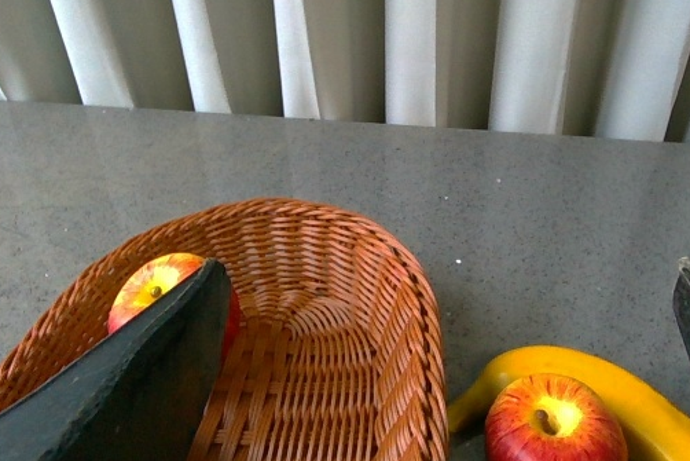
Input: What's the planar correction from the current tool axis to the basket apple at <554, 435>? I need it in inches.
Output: right by 2.9 inches, then down by 7.7 inches
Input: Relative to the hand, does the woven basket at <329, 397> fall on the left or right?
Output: left
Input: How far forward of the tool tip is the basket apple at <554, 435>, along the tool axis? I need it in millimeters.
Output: 97 millimeters
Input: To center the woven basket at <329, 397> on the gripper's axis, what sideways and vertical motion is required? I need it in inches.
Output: left by 2.0 inches, then down by 8.8 inches
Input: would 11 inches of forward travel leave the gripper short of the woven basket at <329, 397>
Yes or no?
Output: no
